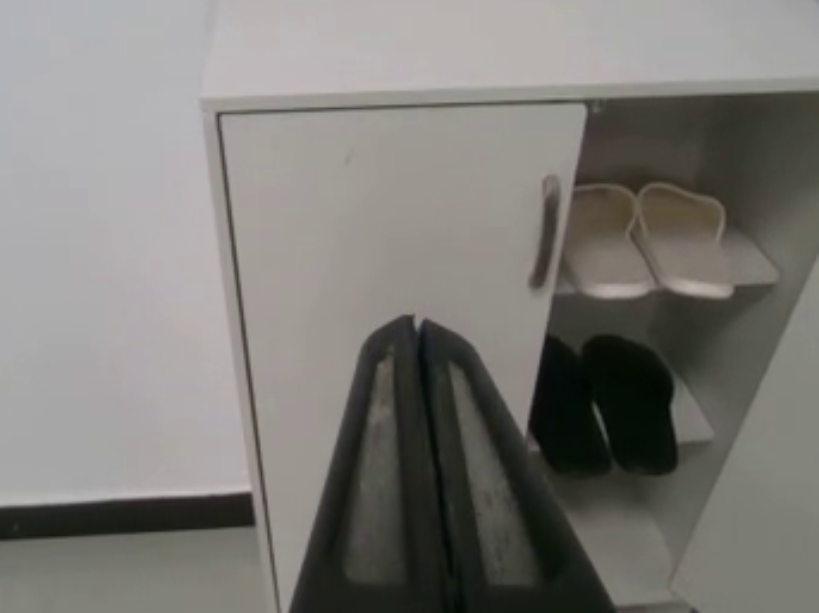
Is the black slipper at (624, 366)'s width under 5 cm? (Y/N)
N

